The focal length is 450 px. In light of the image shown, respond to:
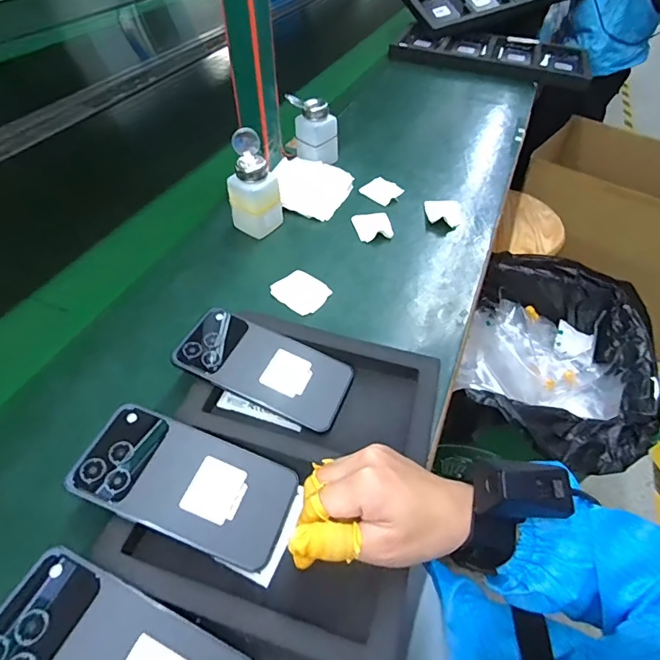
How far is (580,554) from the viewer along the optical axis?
0.318 metres

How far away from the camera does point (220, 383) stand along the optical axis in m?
0.428

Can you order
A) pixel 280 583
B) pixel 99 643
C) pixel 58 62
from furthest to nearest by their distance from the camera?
1. pixel 58 62
2. pixel 280 583
3. pixel 99 643

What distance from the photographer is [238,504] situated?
1.231 feet

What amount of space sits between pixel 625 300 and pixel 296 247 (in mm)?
554

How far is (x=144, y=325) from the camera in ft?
1.713

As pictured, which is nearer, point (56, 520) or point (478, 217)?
point (56, 520)

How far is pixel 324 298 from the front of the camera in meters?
0.534

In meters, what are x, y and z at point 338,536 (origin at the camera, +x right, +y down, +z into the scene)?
(0.007, 0.130, 0.308)

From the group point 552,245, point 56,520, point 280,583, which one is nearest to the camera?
point 280,583

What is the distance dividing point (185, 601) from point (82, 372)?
249mm

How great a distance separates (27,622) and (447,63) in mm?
1158

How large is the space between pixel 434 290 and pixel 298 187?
26.0 cm

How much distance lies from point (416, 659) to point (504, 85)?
105.7 centimetres

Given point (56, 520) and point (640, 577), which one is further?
point (56, 520)

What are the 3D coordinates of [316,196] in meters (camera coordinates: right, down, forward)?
(-0.019, -0.199, 0.648)

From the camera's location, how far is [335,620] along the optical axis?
0.328 metres

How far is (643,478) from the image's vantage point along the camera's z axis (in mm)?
1091

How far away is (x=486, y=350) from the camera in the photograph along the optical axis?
27.40 inches

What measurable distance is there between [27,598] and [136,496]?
7.9 centimetres

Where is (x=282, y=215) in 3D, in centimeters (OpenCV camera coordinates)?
(-6.6, -16.5, 62.3)

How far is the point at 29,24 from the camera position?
1.751m

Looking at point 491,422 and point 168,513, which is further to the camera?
point 491,422
